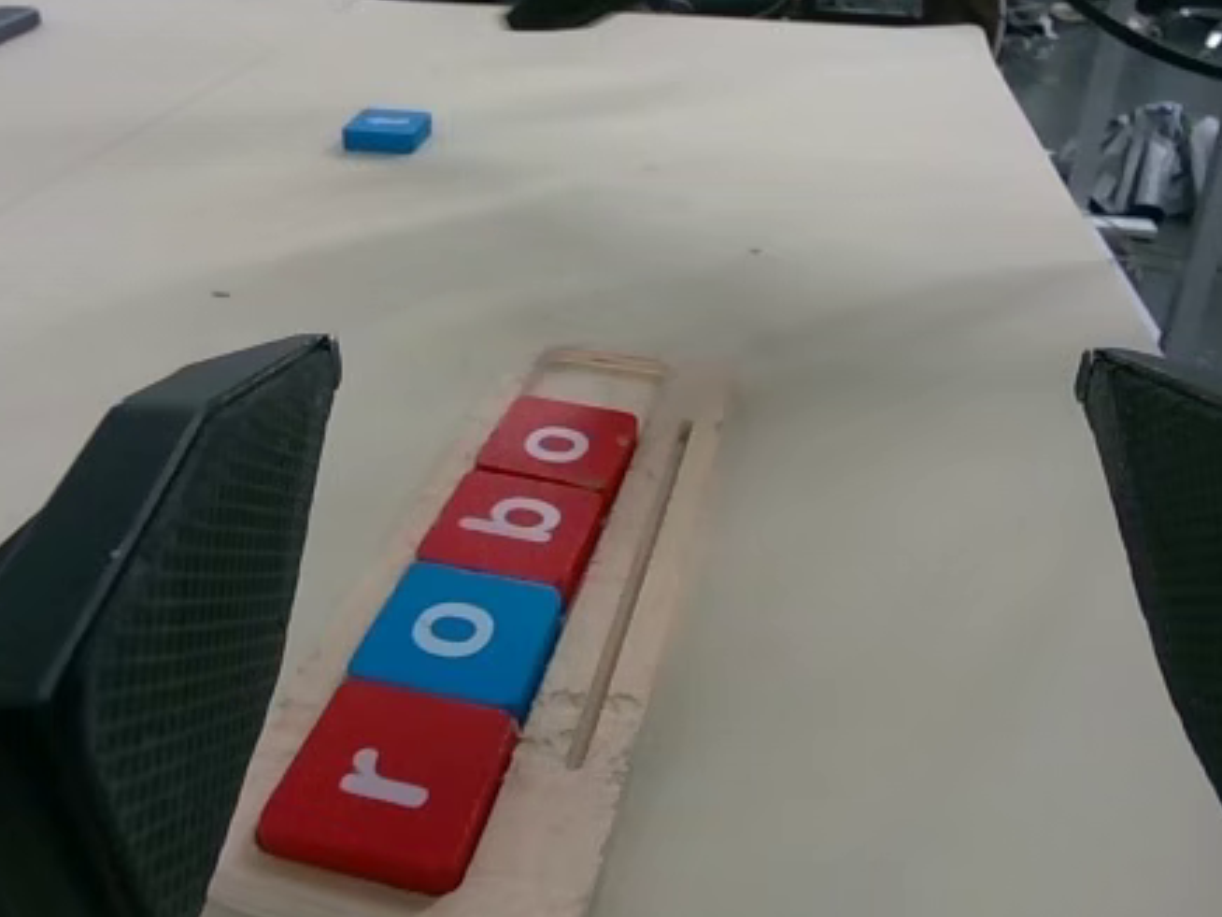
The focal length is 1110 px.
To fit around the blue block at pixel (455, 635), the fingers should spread 4 cm.
